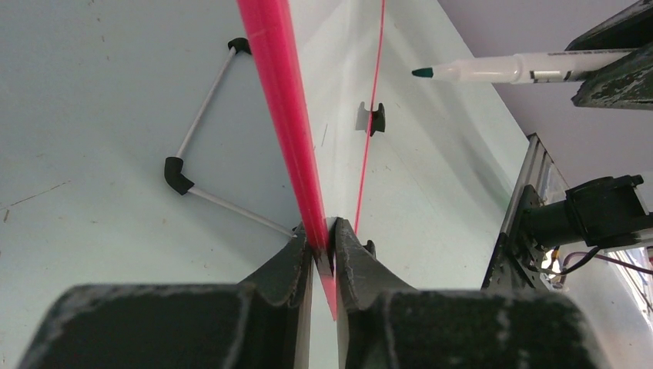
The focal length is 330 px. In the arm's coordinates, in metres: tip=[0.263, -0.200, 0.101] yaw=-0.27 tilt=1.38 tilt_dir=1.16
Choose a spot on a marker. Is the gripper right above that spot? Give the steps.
Marker: pixel (565, 65)
Spot straight below the gripper: (241, 268)
Gap right in the picture ~ 0.036 m
Gap up in the picture ~ 0.039 m
Picture right, in the arm's axes = (cos(yaw), sin(yaw)) = (cos(-0.27), sin(-0.27)) = (0.964, -0.267)
Picture up, in the arm's axes = (-sin(yaw), cos(yaw)) = (0.267, 0.964)
Move = gap right * picture right + gap up * picture up = 0.036 * (0.964, -0.267) + 0.039 * (0.267, 0.964) = (0.045, 0.028) m
Goal = tip + move = (0.263, -0.200) + (0.045, 0.028) = (0.308, -0.172) m
Length of the move = sqrt(0.045**2 + 0.028**2) = 0.053 m
Lined up (within 0.02 m)? 0.053 >= 0.02, so no
